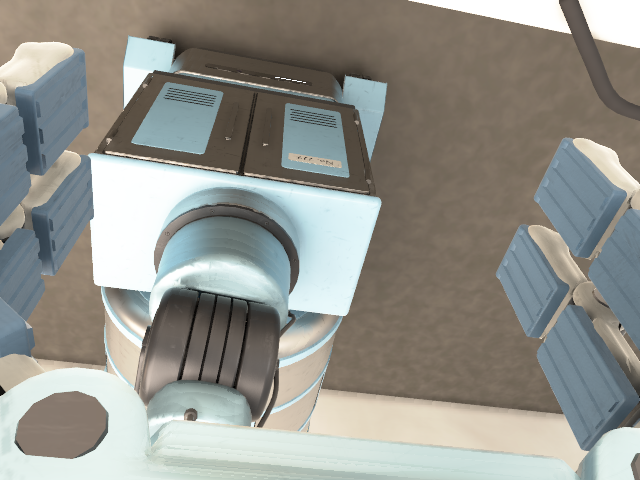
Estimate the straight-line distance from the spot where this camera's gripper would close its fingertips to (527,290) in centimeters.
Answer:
6.5

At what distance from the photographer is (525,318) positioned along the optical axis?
14.8 centimetres

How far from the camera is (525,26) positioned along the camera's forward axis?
3.954 feet

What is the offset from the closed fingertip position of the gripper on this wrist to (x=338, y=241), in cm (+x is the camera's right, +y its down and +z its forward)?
(2.7, 1.9, 64.3)

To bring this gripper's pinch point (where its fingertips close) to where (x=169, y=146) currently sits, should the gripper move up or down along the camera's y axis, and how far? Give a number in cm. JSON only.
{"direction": "up", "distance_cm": 11.4}

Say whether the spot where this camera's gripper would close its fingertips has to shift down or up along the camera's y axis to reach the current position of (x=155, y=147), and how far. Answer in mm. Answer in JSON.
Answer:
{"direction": "up", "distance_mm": 111}

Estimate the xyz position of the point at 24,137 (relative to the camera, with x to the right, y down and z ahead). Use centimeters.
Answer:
(-6.0, -2.1, 10.9)

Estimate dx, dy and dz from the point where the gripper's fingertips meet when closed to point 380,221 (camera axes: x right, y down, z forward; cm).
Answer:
(16.8, -3.4, 136.2)

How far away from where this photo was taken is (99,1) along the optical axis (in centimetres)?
115.3

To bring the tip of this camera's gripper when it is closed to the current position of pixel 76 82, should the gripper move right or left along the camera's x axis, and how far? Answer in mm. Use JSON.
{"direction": "left", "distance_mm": 55}

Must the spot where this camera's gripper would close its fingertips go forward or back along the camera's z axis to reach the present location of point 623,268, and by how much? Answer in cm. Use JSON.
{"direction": "back", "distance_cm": 3.5}

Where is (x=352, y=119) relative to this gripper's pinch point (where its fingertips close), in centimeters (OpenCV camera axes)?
(5.8, -19.9, 82.6)

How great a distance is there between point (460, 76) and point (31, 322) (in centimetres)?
146.0

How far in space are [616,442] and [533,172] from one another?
1.479 metres

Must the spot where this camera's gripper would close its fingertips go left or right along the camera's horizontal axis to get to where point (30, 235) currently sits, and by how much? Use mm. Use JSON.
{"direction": "left", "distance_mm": 60}

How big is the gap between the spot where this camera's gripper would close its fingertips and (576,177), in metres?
0.065

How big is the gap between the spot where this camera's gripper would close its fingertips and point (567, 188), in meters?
0.063

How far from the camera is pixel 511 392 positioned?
1974mm

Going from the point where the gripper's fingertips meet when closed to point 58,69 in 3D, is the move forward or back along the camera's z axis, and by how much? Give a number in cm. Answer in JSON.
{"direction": "back", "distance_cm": 3.3}

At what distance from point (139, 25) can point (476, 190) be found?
0.921 meters
